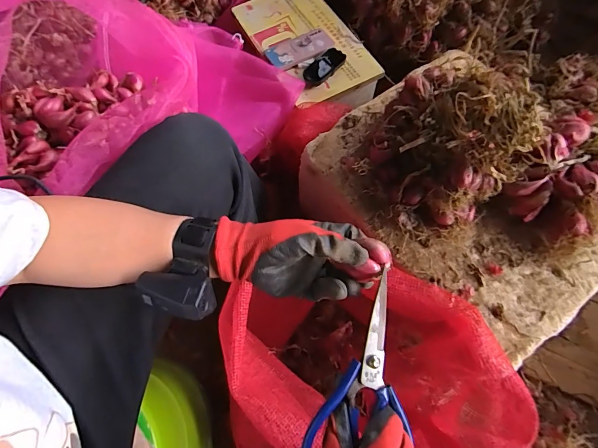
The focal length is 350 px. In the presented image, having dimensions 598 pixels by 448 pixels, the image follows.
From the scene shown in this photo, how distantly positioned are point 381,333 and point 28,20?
111.1cm

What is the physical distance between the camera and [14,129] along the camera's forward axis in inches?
18.24

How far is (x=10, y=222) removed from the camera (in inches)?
10.32

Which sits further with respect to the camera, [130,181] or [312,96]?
[312,96]

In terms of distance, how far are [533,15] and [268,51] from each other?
0.810 meters

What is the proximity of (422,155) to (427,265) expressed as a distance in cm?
16.3

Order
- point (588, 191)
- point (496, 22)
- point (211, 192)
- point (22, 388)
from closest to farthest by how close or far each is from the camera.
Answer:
1. point (22, 388)
2. point (211, 192)
3. point (588, 191)
4. point (496, 22)

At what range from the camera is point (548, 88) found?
792 mm

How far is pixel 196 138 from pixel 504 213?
0.468m

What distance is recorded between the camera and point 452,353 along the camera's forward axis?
18.31 inches

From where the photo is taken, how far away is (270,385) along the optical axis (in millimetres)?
518

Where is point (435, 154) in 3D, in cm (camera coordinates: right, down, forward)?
(19.6, -10.2, 50.0)

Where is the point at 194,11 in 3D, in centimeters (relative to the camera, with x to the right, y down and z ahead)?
(-30.6, -62.0, 95.0)

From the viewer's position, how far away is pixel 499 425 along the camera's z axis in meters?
0.444

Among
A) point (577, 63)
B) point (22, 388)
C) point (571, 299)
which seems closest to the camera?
point (22, 388)

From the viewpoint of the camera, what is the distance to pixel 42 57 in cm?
80.6

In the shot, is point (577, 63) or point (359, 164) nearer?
point (359, 164)

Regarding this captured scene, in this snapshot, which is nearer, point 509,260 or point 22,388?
point 22,388

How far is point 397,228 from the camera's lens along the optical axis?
1.763ft

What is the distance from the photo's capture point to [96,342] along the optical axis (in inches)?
14.86

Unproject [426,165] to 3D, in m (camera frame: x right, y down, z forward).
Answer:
(0.183, -0.087, 0.503)

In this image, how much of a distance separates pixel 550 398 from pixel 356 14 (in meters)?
1.009

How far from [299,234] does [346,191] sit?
0.266m
